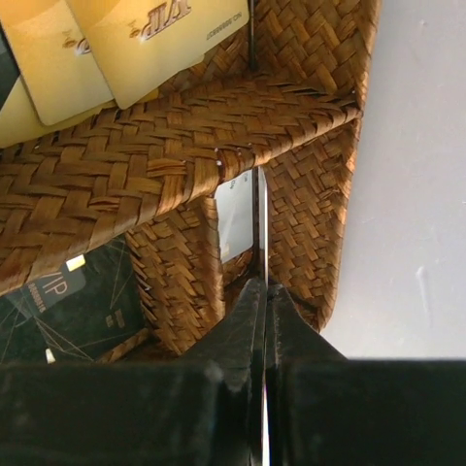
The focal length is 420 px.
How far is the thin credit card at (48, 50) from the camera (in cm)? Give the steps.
True size: about 2.6 cm
Endpoints: (17, 64), (83, 37)
Apparent size = sqrt((83 - 17)^2 + (64 - 37)^2) = 71 px
Distance from the camera = focal length * true size / apparent size = 420 * 2.6 / 71 = 15.4 cm
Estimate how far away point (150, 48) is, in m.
0.181
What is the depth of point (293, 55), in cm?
21.2
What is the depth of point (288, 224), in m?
0.273
